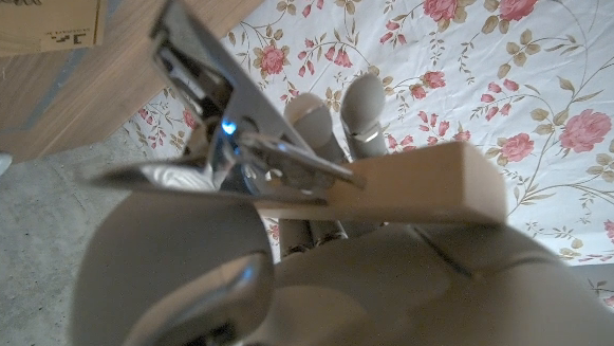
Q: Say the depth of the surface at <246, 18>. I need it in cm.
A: 52.6 centimeters.
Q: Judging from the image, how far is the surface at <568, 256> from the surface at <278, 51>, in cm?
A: 72.4 centimeters.
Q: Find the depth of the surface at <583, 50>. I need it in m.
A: 0.378 meters.
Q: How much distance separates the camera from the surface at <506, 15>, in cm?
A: 39.4 centimeters.
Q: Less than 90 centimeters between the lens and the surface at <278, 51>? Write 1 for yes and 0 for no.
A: 1
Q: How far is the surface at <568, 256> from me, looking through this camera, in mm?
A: 483 millimeters.
